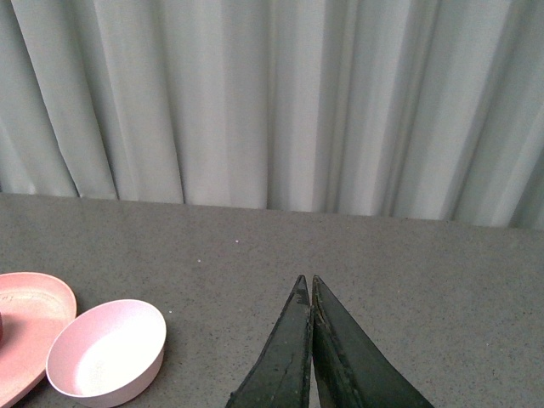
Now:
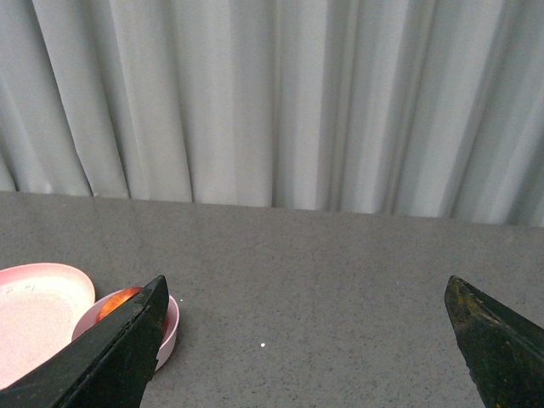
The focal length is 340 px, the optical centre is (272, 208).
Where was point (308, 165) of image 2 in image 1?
[304, 165]
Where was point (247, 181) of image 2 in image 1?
[241, 182]
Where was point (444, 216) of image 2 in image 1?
[445, 219]
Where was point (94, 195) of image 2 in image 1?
[80, 196]
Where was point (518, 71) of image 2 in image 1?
[526, 68]
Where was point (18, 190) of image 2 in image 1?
[0, 191]
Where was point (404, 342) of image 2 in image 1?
[406, 357]
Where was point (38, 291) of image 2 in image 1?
[16, 302]
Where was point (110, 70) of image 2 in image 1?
[94, 64]
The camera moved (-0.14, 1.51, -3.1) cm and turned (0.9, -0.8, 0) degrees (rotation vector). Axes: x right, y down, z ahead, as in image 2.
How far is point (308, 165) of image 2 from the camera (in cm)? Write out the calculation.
Same point in image 1: (304, 165)
Lens distortion: small
Without the rotation = (304, 165) rotated by (-0.9, 0.8, 0) degrees = (309, 170)
Disparity in y = 170 - 165 = 5 px, too small to triangulate
Estimated depth ≈ 67.6 cm
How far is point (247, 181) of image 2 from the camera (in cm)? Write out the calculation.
Same point in image 1: (241, 182)
Lens distortion: small
Without the rotation = (241, 182) rotated by (-0.9, 0.8, 0) degrees = (246, 187)
Disparity in y = 187 - 181 = 6 px, too small to triangulate
Estimated depth ≈ 70.2 cm
